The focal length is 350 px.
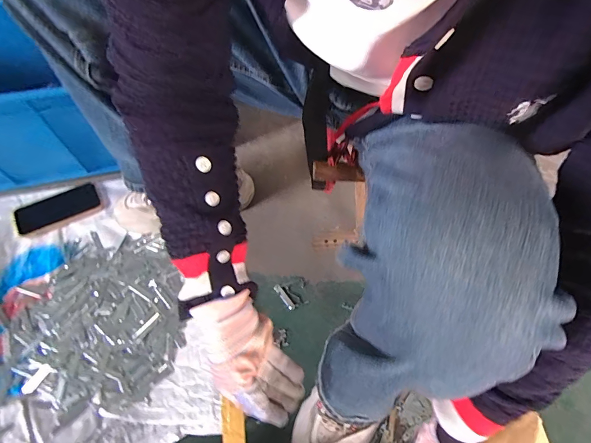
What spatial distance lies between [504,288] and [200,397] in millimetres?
512

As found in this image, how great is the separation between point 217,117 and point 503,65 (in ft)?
0.730

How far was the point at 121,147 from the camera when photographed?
0.557 metres

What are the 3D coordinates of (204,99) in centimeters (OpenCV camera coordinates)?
(-7.2, -10.0, 29.4)

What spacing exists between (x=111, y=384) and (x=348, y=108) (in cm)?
55.1

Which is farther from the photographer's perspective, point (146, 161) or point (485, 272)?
point (146, 161)

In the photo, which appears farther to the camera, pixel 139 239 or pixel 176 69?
pixel 139 239

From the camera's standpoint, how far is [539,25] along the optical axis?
6.00 inches

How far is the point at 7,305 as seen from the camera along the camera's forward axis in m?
0.651

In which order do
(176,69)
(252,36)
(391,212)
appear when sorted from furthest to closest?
(252,36) > (176,69) > (391,212)

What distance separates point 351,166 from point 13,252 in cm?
64.1

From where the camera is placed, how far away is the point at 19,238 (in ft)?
2.330

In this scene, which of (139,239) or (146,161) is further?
(139,239)

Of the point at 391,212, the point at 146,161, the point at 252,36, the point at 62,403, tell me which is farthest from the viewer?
the point at 62,403

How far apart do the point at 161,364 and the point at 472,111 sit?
586mm

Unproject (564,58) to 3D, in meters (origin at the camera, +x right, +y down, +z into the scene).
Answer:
(0.131, -0.079, 0.156)

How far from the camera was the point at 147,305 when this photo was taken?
2.095 ft

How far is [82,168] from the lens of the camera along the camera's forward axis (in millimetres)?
765

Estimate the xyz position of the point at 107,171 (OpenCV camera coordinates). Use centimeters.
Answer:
(-39.0, -10.6, 78.2)

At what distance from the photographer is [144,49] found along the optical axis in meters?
0.254

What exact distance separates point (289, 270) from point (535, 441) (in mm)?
449

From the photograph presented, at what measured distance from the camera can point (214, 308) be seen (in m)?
0.325

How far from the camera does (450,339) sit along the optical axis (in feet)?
0.547
